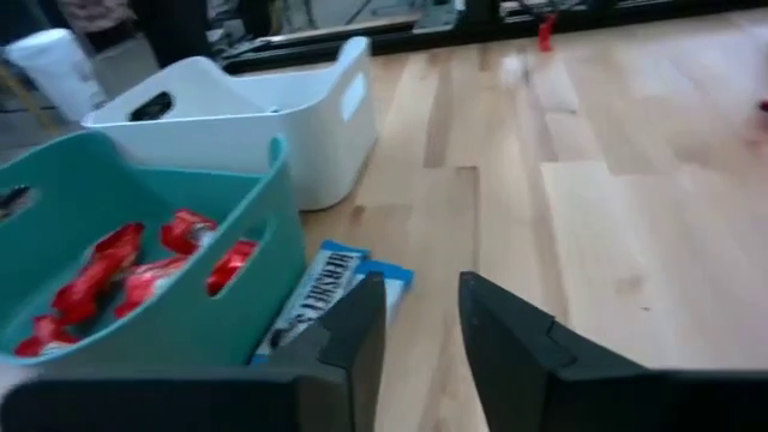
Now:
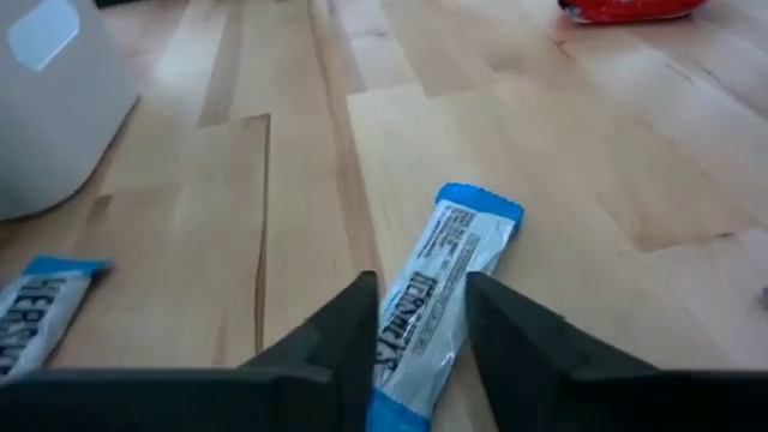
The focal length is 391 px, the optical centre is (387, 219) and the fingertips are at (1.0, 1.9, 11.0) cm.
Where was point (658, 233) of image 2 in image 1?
out of view
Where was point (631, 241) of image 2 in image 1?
out of view
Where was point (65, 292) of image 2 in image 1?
[352, 265]
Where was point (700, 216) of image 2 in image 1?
out of view
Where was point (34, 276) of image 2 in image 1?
[331, 251]
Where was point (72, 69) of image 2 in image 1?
[357, 119]
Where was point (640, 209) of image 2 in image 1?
out of view
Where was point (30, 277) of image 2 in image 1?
[330, 252]
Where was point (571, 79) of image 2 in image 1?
[760, 180]
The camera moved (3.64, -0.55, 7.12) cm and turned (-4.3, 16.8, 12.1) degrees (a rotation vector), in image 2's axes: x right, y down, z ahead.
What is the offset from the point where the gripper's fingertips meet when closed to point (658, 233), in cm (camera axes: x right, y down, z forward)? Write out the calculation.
Match in image 1: out of view, so can't triangulate
Estimated depth ≈ 13.7 cm
Right of the camera = (x − centre x) × depth ÷ focal length = (658 − 387) × 13.7 ÷ 391 = 9.5 cm
Down from the camera = (y − centre y) × depth ÷ focal length = (233 − 219) × 13.7 ÷ 391 = 0.5 cm
Offset = (right, down, depth) − fingertips = (9.5, 0.5, 13.7) − (1.0, 1.9, 11.0) = (8.5, -1.4, 2.7) cm
Would the fingertips close on that exact spot? no
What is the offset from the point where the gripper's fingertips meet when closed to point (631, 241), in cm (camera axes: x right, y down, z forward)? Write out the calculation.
Match in image 1: out of view, so can't triangulate
Estimated depth ≈ 13.6 cm
Right of the camera = (x − centre x) × depth ÷ focal length = (631 − 387) × 13.6 ÷ 391 = 8.5 cm
Down from the camera = (y − centre y) × depth ÷ focal length = (241 − 219) × 13.6 ÷ 391 = 0.8 cm
Offset = (right, down, depth) − fingertips = (8.5, 0.8, 13.6) − (1.0, 1.9, 11.0) = (7.5, -1.1, 2.6) cm
Would the fingertips close on that exact spot? no
